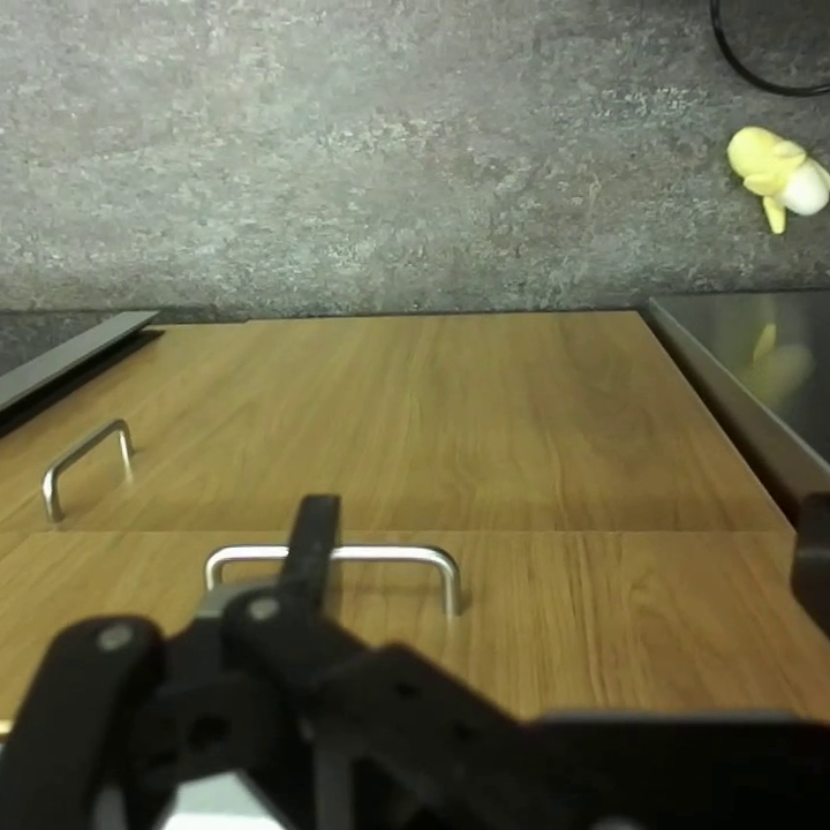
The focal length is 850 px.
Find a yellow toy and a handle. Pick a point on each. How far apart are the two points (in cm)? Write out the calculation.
Yellow toy: pixel (785, 176), depth ~ 91.6 cm
Handle: pixel (125, 439), depth ~ 58.1 cm
Gap across the image ~ 66.4 cm
Depth gap = 91.6 - 58.1 = 33.5 cm
Total distance = sqrt(gap across the image**2 + depth gap**2) = sqrt(66.4**2 + 33.5**2) = 74.4 cm
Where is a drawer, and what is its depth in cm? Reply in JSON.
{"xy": [616, 620], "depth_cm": 33.5}
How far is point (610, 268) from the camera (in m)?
1.009
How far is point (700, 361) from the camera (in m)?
0.678
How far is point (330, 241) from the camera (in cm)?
103.5
